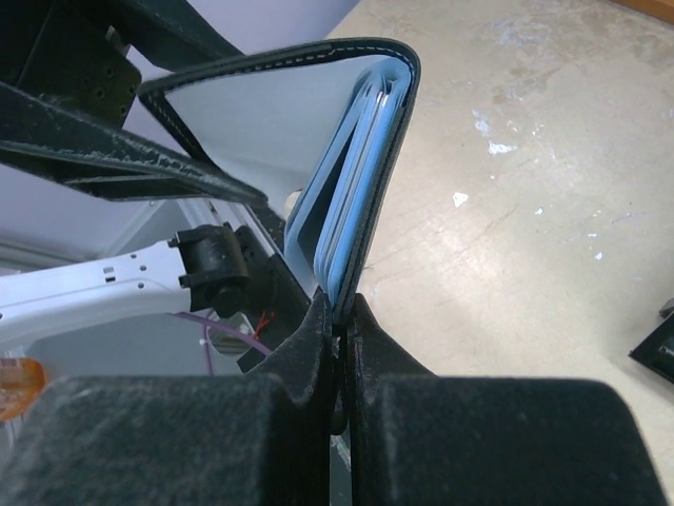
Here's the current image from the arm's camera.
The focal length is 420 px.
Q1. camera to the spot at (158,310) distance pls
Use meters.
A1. 0.41 meters.

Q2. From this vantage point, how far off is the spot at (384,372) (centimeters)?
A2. 8 centimeters.

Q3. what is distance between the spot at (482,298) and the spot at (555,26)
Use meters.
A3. 0.32 meters.

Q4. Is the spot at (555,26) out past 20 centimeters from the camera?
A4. Yes.

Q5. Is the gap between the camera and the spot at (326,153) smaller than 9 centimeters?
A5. No.

